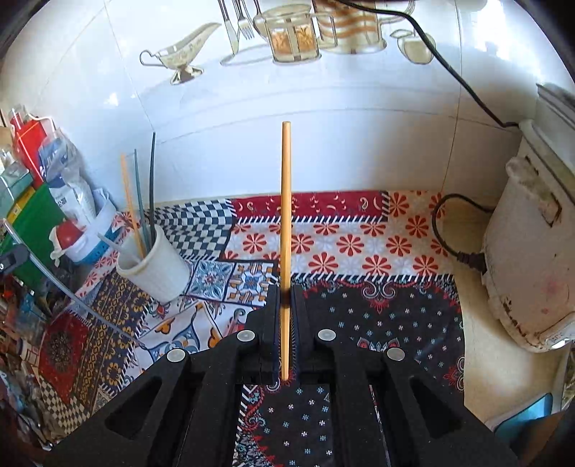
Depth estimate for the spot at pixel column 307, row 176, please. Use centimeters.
approx. 31.2 centimeters
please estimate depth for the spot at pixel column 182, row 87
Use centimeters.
approx. 22.7 centimeters
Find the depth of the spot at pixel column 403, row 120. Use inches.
approx. 8.3 inches
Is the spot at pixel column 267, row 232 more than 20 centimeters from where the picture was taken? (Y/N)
Y
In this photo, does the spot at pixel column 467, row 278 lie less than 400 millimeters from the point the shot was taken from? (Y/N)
Y
